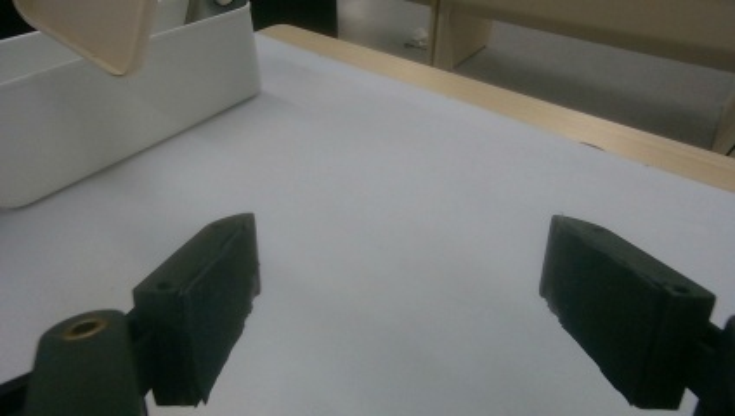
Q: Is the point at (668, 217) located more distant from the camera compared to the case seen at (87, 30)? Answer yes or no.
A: Yes.
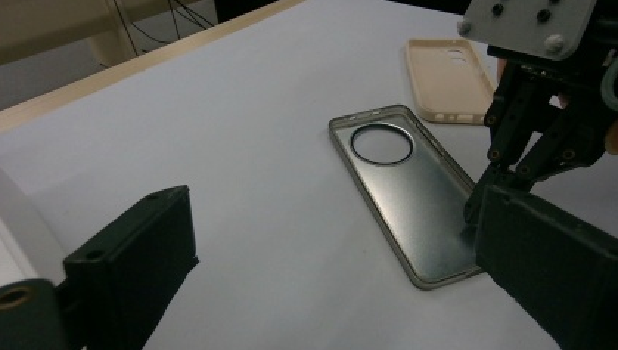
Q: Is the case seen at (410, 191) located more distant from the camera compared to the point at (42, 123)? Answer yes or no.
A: No.
